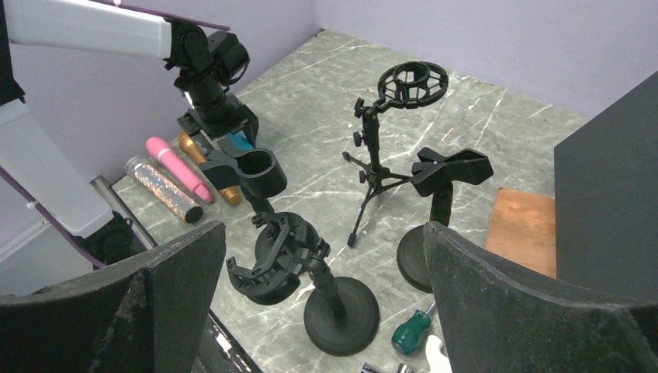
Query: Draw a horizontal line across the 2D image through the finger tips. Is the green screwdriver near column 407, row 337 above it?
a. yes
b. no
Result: b
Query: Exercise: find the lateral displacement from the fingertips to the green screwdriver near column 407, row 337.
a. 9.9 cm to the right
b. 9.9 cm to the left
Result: a
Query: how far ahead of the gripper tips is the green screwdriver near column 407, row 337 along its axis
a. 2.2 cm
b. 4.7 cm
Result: b
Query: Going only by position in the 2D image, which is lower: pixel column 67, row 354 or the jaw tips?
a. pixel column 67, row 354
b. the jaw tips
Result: a
